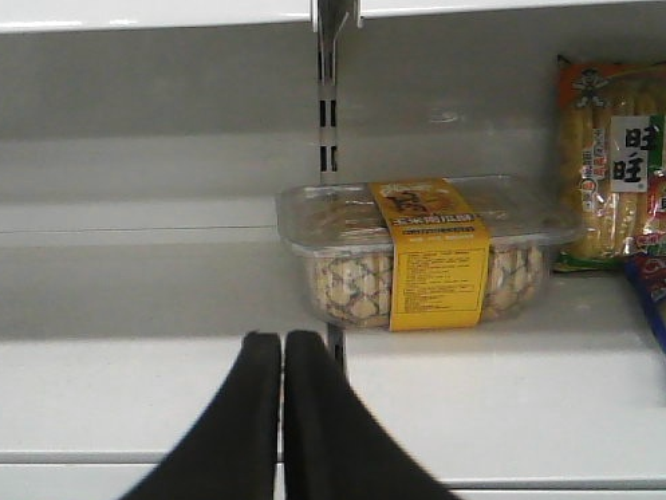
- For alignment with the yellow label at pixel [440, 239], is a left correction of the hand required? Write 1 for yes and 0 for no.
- 0
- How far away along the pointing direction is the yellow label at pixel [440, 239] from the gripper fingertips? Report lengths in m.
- 0.364 metres.
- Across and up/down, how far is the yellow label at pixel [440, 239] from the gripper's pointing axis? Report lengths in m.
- Right: 0.124 metres and down: 0.129 metres.
